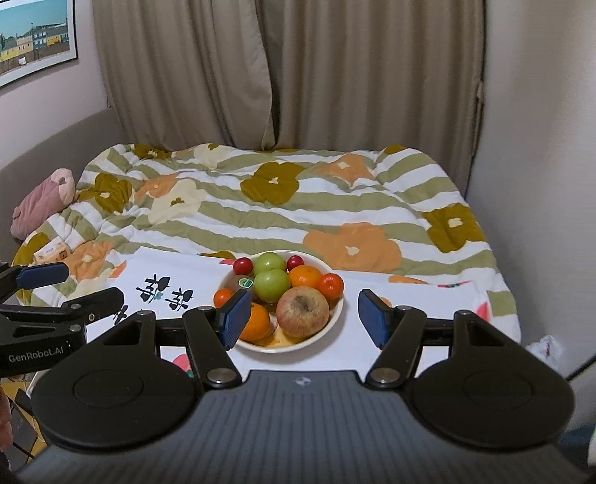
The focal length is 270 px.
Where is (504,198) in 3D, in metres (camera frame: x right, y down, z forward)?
(0.850, -0.128, 0.932)

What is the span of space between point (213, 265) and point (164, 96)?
136.5 cm

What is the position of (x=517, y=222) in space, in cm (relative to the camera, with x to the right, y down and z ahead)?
(83.0, -2.3, 82.8)

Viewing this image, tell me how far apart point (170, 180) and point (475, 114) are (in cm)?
148.9

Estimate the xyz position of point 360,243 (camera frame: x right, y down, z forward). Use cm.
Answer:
(17.4, 4.2, 80.6)

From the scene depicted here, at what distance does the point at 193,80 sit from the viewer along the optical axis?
4.068 feet

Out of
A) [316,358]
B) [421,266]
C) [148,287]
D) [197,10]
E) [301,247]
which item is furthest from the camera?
[197,10]

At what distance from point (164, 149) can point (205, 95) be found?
1.590ft

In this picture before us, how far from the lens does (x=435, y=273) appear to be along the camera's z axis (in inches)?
26.86

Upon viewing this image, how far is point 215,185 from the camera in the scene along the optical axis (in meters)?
1.110

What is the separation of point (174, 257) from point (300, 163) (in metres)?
0.823

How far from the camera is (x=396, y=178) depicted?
1090mm

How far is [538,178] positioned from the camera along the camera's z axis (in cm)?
68.6

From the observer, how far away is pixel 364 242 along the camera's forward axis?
2.644 ft

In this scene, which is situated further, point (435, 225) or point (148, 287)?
point (435, 225)

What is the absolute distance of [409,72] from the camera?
1090 mm

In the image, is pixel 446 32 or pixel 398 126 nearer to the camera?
pixel 446 32

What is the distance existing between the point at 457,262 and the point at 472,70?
0.963 m

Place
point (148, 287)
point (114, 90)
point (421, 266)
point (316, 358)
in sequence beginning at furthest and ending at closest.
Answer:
point (114, 90)
point (421, 266)
point (148, 287)
point (316, 358)

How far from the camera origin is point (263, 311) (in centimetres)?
36.9

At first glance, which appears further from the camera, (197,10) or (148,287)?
(197,10)

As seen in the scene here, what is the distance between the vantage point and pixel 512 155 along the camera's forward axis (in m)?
0.853

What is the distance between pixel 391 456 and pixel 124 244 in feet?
3.566
